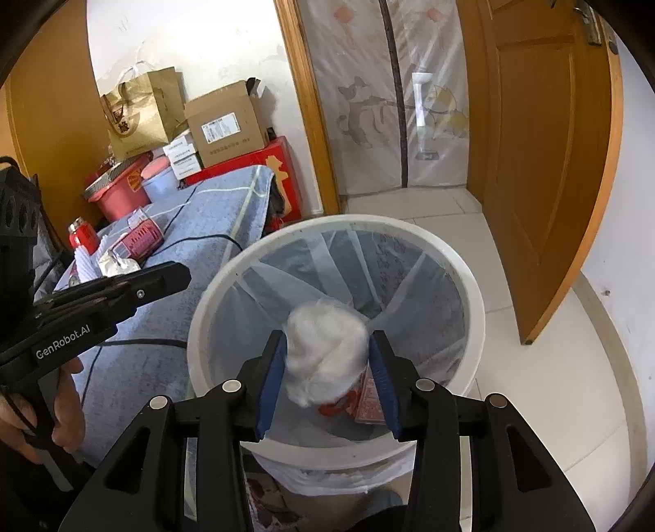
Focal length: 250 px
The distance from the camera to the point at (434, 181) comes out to 129.9 centimeters.
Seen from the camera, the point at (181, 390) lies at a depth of 16.4 centimeters.
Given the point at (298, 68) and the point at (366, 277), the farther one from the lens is the point at (298, 68).
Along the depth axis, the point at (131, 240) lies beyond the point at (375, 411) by 5.7 centimeters.
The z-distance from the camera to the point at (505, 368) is 55.9 centimeters.
